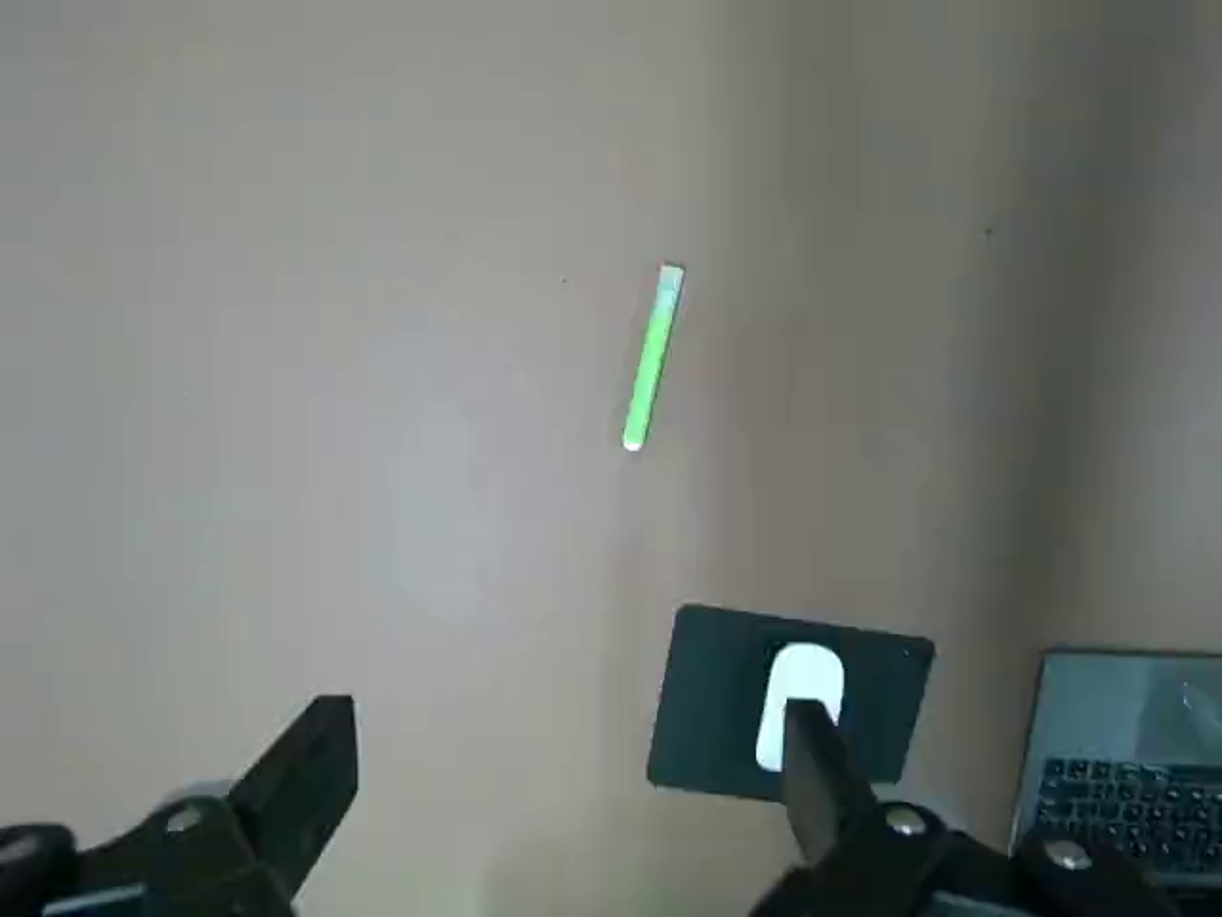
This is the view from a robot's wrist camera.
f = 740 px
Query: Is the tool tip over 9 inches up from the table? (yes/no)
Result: yes
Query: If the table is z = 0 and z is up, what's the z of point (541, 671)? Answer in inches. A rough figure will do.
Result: 0 inches
